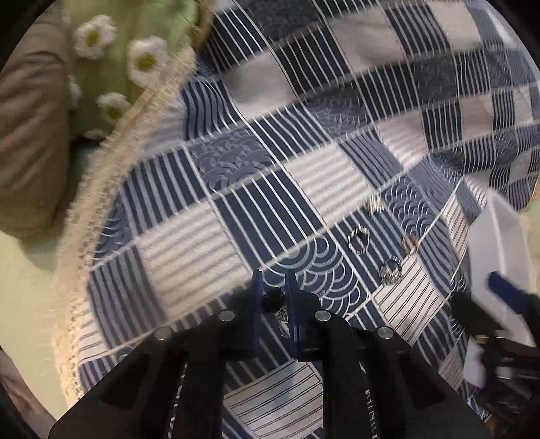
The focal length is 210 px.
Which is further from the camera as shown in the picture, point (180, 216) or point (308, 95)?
point (308, 95)

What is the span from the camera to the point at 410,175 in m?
0.22

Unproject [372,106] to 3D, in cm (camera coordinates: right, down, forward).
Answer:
(13.6, -15.4, 21.5)

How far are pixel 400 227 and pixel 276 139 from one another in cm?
16.2

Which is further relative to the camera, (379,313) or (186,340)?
(379,313)

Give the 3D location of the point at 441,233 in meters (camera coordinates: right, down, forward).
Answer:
(0.214, 0.011, 0.191)

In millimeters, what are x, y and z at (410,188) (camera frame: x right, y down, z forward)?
(173, -43, 209)

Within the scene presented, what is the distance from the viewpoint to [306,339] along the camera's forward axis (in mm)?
70

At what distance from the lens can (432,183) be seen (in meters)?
0.22

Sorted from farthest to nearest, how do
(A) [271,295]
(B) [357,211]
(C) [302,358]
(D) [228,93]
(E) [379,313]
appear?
(D) [228,93]
(B) [357,211]
(E) [379,313]
(A) [271,295]
(C) [302,358]

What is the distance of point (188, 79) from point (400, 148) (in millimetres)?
279

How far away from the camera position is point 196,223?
0.536 ft

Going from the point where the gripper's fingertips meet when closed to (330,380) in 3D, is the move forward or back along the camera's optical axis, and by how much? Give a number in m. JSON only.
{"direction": "back", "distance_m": 0.084}

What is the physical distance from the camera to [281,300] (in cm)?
12.3

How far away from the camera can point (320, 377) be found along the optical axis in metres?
0.13

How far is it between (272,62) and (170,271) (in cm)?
24.8

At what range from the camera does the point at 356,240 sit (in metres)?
0.18

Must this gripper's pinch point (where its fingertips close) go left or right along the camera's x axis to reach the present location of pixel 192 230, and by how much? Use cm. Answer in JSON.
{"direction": "left", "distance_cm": 6.2}

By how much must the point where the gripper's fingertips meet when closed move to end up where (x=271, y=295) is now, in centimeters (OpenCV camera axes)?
(0.2, 0.9, -0.7)

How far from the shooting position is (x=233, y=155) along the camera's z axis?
19.6 centimetres

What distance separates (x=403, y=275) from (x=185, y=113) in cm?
27.4

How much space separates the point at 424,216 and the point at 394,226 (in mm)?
58

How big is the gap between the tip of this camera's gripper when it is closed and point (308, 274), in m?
0.04

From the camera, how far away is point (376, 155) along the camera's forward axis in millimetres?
221

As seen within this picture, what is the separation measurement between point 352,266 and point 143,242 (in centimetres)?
17.8

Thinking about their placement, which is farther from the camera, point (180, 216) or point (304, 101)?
point (304, 101)

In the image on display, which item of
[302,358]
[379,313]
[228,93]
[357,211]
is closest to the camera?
[302,358]
